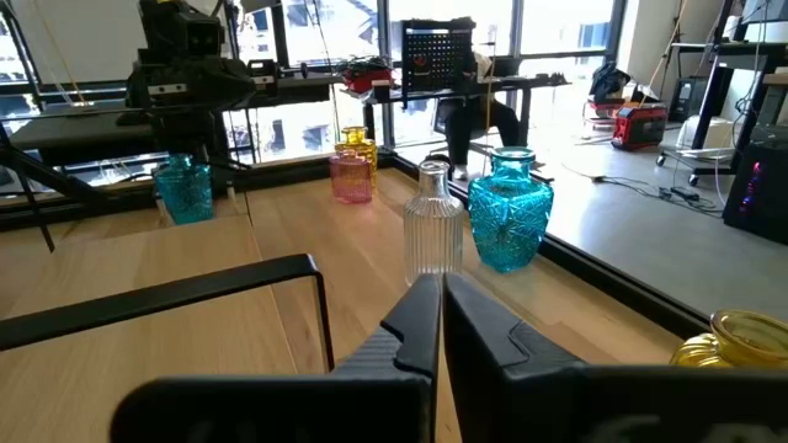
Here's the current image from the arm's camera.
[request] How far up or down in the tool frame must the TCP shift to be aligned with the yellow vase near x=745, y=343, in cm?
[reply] Down by 6.0 cm.
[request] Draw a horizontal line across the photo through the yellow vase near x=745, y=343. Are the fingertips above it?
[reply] Yes.
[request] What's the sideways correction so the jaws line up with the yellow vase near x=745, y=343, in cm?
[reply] Right by 14.7 cm.
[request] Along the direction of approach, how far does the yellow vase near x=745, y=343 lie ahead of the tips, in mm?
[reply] Approximately 56 mm.
